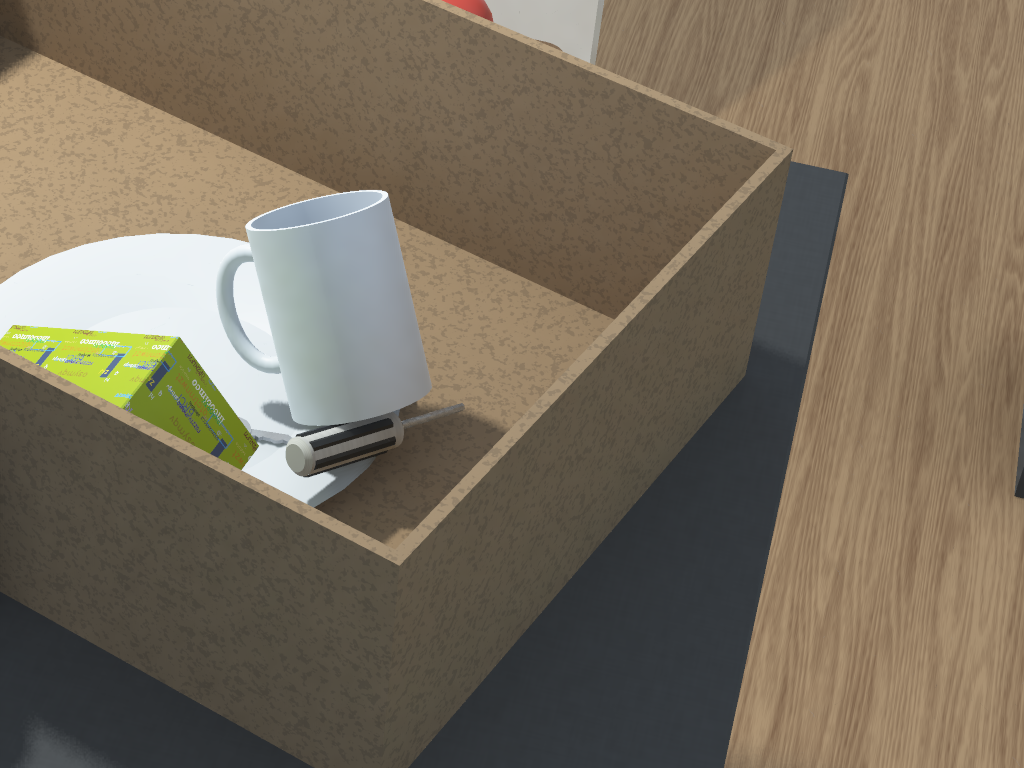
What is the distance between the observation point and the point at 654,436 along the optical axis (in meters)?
1.354

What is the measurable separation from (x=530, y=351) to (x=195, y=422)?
0.999 feet

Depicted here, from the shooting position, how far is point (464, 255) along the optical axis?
4.999 ft

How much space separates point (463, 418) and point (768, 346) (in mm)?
207

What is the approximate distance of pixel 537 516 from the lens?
123.1 centimetres

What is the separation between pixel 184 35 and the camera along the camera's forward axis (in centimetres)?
155.7

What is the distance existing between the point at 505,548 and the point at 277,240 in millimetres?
222

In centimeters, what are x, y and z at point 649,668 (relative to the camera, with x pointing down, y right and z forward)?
(15.1, 7.3, 128.4)

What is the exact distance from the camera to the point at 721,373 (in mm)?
1420

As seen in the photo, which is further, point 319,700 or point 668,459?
point 668,459

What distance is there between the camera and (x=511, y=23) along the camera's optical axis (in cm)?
287.4

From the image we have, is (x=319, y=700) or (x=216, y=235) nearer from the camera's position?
(x=319, y=700)

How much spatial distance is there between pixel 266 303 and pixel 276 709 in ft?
0.797

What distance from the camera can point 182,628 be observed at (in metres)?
1.208

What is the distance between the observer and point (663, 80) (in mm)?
3302

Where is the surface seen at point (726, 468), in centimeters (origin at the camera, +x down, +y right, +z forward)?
(4.9, 12.4, 140.5)

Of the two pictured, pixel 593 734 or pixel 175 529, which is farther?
pixel 593 734
